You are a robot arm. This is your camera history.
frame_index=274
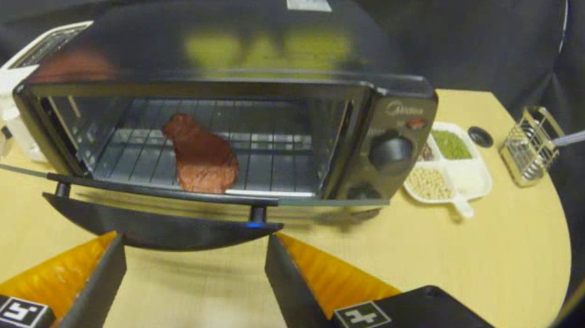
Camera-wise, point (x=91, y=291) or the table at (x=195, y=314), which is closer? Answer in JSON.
{"answer": "point (x=91, y=291)"}

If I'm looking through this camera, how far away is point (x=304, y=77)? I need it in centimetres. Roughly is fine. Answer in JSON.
{"answer_cm": 18}

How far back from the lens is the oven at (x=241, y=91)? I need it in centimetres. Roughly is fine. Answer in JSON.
{"answer_cm": 18}

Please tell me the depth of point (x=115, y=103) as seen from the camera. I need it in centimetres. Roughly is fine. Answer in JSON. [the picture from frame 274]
{"answer_cm": 31}

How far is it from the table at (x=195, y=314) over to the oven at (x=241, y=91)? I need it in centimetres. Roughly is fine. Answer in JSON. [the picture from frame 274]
{"answer_cm": 23}

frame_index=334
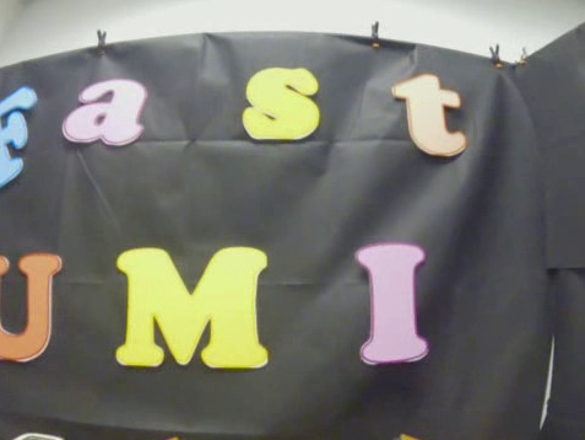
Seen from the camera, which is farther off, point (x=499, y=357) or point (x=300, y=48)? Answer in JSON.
{"answer": "point (x=300, y=48)"}

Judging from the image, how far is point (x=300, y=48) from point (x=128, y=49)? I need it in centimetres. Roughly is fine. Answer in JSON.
{"answer_cm": 51}

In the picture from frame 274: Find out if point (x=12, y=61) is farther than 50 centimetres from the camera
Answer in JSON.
{"answer": false}

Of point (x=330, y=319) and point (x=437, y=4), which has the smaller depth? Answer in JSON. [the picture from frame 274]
{"answer": "point (x=330, y=319)"}

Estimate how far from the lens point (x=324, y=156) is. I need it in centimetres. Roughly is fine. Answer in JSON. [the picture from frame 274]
{"answer_cm": 29}

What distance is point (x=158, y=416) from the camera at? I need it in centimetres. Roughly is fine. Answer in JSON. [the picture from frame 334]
{"answer_cm": 75}

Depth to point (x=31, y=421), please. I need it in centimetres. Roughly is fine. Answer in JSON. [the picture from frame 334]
{"answer_cm": 71}

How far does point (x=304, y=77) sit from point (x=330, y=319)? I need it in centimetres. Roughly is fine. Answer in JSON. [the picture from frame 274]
{"answer_cm": 15}

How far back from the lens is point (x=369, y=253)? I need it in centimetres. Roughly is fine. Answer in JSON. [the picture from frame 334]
{"answer_cm": 86}

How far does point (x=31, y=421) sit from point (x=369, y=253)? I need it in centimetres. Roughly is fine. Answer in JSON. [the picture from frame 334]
{"answer_cm": 98}

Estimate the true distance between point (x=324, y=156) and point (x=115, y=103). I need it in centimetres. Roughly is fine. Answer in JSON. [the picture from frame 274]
{"answer_cm": 25}

